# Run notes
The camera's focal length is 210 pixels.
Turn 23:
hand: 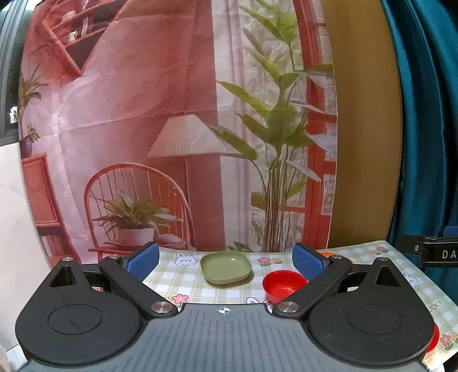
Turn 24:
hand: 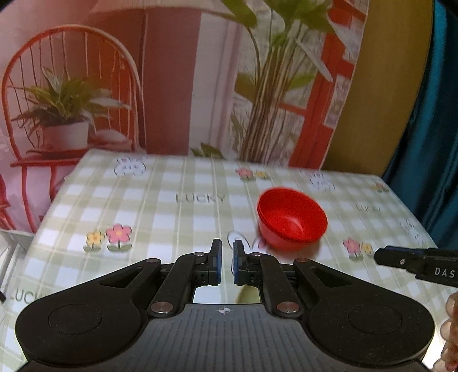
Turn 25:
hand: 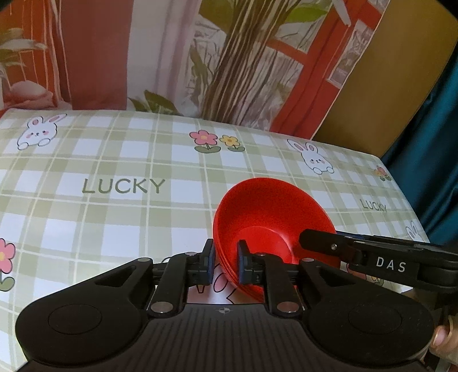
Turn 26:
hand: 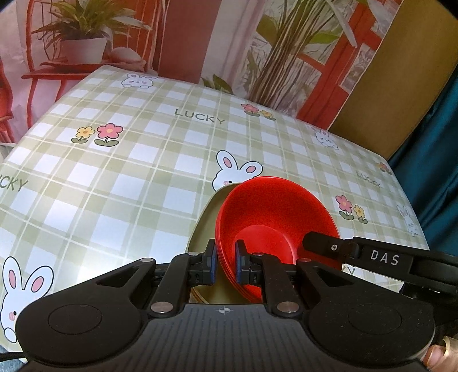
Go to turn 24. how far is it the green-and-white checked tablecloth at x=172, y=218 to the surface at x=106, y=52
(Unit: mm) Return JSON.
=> {"result_mm": 343}
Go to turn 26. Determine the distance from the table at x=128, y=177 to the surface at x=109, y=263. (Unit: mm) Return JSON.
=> {"result_mm": 103}
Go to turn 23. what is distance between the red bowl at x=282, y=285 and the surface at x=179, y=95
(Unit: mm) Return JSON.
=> {"result_mm": 567}
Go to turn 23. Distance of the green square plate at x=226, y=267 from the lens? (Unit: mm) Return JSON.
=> {"result_mm": 599}
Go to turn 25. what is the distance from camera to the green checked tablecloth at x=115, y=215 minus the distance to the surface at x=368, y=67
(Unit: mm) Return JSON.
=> {"result_mm": -101}
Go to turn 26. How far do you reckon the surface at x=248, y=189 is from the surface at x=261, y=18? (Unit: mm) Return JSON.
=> {"result_mm": 382}
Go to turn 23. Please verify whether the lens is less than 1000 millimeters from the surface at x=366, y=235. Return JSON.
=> {"result": true}
